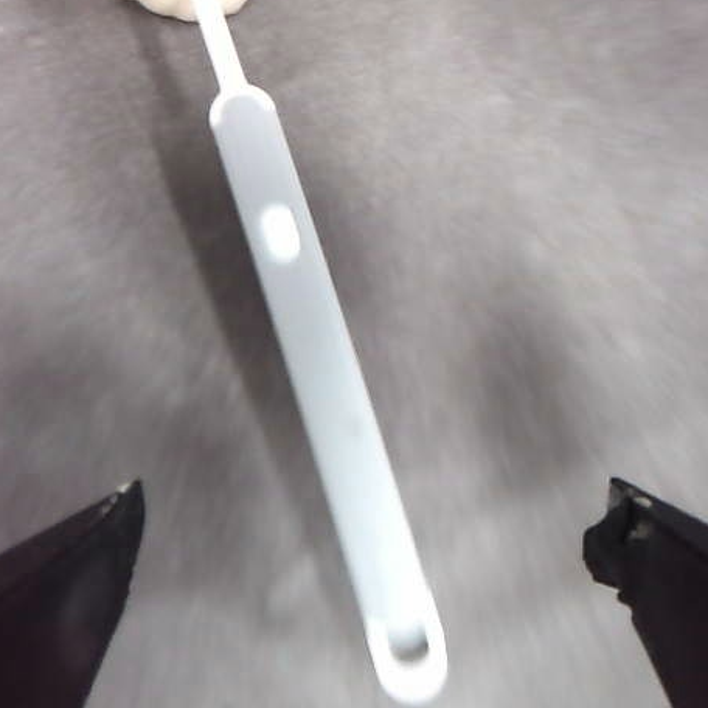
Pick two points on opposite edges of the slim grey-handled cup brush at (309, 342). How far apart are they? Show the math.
Physical span ~ 2.0 cm
Edge pixels: (282, 351), (349, 330)
Span in the image = sqrt((349 - 282)**2 + (351 - 330)**2) = 70 px
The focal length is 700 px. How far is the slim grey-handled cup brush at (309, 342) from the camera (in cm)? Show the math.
Depth = focal length * physical span / span in the image = 700 * 2.0 / 70 = 20.0 cm
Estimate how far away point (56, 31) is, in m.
0.221
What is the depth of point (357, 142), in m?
0.224
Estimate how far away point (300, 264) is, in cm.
19.7
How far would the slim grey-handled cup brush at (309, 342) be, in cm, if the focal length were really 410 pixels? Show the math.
Depth = focal length * physical span / span in the image = 410 * 2.0 / 70 = 11.7 cm
